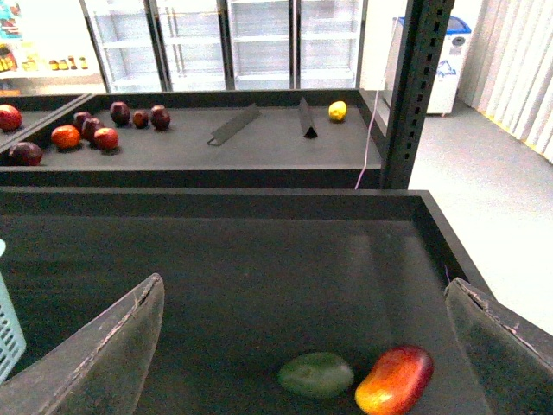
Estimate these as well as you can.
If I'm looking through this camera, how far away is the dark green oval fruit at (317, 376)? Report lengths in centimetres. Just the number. 44
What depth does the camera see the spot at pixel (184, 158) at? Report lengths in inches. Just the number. 43
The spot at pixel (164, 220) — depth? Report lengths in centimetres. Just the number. 82
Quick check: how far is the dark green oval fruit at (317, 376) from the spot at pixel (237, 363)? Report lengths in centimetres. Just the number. 13
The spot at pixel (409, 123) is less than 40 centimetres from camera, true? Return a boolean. false
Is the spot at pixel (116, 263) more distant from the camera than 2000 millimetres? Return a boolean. false
